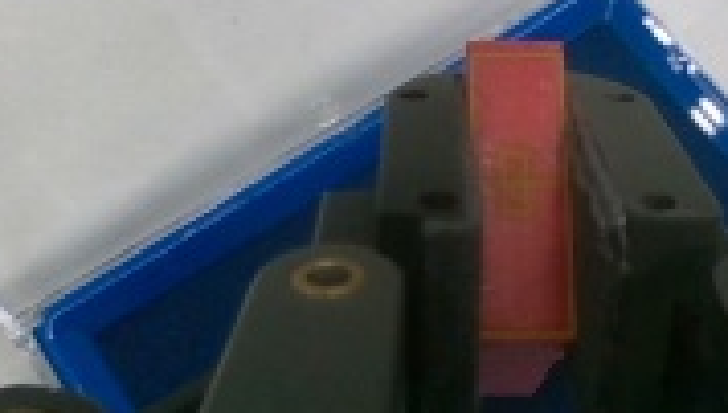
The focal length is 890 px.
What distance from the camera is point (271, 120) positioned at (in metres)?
0.19

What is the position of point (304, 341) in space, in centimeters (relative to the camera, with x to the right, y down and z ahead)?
(-0.5, 1.1, 7.2)

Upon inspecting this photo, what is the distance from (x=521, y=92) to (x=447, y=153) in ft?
0.06

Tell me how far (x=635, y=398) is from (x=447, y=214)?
27 millimetres

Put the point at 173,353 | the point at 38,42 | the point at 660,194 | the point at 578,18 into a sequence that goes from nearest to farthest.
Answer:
the point at 660,194 < the point at 173,353 < the point at 578,18 < the point at 38,42

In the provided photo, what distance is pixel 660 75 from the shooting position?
0.567 ft

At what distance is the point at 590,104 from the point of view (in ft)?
0.35

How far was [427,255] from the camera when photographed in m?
0.09

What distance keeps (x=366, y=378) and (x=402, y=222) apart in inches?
0.90

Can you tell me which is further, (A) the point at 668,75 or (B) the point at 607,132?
(A) the point at 668,75

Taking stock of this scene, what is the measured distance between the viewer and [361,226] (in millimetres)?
95

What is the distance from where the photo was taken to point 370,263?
0.08 meters

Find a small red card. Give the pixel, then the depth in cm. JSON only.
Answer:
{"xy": [521, 181], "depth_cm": 10.5}

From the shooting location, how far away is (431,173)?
0.09m

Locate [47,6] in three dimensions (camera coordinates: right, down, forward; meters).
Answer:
(-0.068, -0.043, 0.200)

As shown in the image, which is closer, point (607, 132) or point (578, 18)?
point (607, 132)

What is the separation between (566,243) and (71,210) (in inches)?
4.48

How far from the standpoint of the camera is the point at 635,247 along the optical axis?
0.271ft
